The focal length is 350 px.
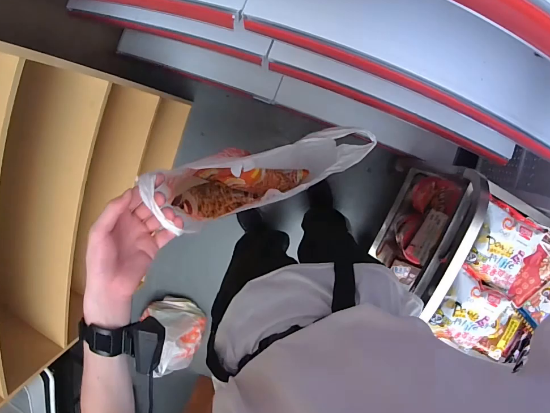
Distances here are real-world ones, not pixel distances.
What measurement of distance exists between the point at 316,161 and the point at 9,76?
0.719 metres

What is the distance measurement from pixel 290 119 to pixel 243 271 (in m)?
0.831

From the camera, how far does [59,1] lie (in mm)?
863

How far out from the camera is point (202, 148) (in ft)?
4.889

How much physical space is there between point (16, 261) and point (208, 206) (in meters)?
0.629

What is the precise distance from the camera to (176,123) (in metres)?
1.371

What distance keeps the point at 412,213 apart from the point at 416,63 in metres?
0.730

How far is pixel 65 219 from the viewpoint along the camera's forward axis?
0.818 m

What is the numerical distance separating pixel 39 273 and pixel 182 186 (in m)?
0.514

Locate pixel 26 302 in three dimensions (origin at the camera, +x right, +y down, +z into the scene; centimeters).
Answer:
(-76.9, 31.3, 85.0)

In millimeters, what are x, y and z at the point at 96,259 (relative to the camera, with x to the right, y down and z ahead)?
(-190, 59, 334)

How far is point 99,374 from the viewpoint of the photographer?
0.343 metres

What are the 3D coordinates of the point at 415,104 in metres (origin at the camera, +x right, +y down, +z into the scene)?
(0.336, -0.239, 0.756)

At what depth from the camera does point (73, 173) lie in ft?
2.595

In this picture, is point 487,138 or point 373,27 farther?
point 487,138

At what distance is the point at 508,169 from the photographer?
93.1 centimetres

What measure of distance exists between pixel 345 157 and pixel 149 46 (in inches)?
38.60

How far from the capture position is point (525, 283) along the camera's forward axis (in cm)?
60.1

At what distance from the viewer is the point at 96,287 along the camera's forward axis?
0.339 m
